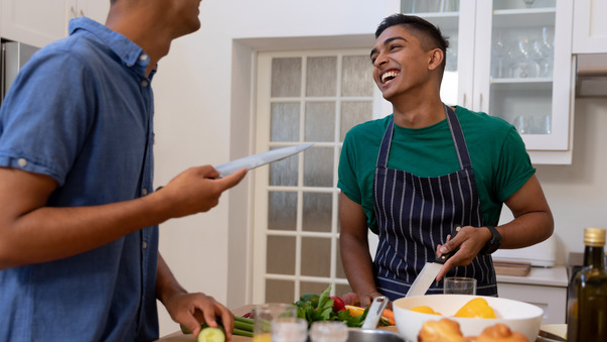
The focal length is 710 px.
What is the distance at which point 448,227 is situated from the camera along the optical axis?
6.58 feet

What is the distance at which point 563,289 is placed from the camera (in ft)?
9.94

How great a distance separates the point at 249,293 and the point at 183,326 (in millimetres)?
2878

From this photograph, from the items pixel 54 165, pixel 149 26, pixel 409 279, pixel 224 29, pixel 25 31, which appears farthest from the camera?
pixel 224 29

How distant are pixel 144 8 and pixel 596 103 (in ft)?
9.28

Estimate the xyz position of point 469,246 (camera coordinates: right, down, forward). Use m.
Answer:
(0.40, 0.18, 1.70)

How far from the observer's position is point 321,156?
13.7ft

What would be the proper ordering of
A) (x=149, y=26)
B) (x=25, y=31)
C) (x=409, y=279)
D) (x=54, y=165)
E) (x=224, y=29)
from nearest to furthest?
(x=54, y=165) < (x=149, y=26) < (x=409, y=279) < (x=25, y=31) < (x=224, y=29)

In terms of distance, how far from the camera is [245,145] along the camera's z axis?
422 cm

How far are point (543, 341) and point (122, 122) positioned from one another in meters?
0.91

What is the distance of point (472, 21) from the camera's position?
3.37 m

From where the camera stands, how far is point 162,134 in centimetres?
417

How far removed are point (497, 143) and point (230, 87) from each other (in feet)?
7.30

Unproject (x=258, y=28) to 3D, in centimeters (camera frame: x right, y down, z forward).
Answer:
(-25, -79, 396)

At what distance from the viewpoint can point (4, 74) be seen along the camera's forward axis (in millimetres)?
3257

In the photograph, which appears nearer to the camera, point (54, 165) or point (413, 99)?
point (54, 165)

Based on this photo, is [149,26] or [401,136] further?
[401,136]

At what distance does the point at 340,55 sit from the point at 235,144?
0.80m

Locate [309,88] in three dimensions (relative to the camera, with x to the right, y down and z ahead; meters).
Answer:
(0.04, -0.49, 4.19)

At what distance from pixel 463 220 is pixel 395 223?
0.19 metres

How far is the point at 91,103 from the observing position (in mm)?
1179

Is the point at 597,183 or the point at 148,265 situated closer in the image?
the point at 148,265

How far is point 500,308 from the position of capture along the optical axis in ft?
4.34
